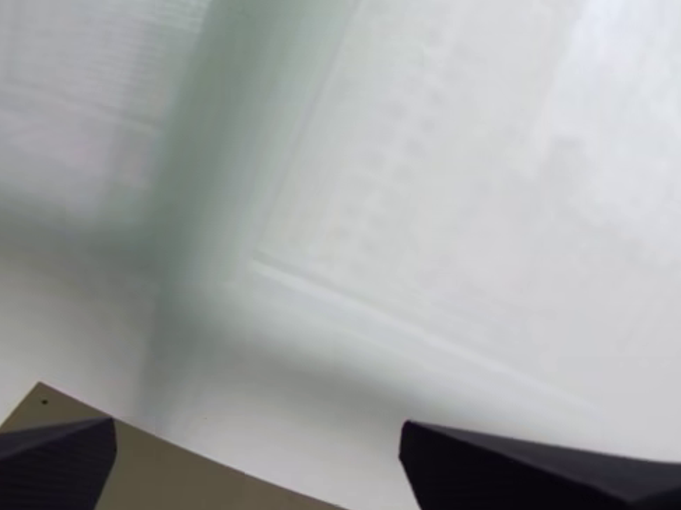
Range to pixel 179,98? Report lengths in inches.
16.6 inches
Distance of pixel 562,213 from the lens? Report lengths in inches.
18.7 inches
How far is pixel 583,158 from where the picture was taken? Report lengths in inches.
17.8 inches
